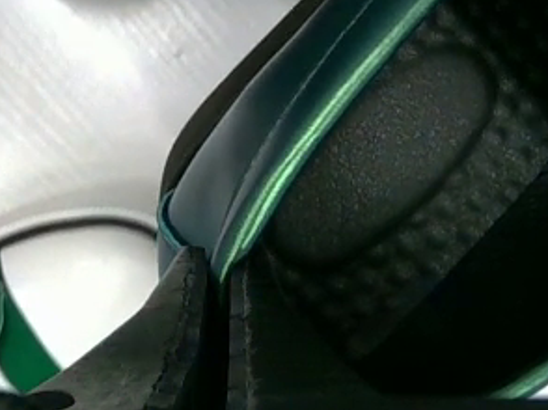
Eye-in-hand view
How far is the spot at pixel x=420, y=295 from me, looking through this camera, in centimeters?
Roughly 19.1 centimeters
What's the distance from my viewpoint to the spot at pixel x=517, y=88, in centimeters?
Roughly 19.4 centimeters
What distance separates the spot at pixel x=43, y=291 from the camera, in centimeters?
Roughly 23.4 centimeters
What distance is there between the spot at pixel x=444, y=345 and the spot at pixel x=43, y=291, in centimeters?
Roughly 12.7 centimeters
